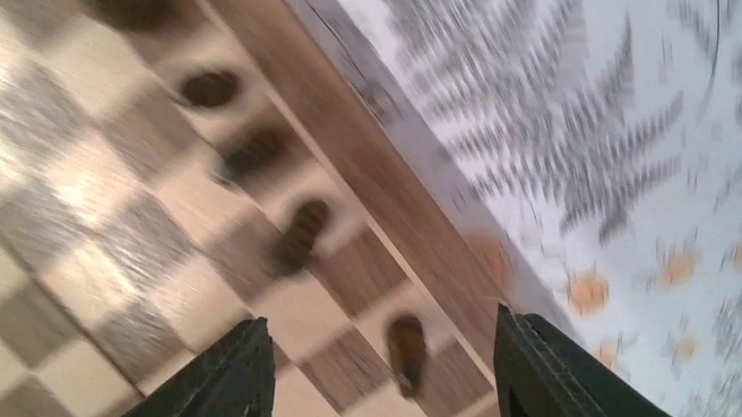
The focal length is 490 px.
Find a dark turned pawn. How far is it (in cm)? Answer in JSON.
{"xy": [406, 331], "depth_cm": 19.4}
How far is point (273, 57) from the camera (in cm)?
18.0
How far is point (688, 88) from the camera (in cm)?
21.1
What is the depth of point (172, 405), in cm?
6.1
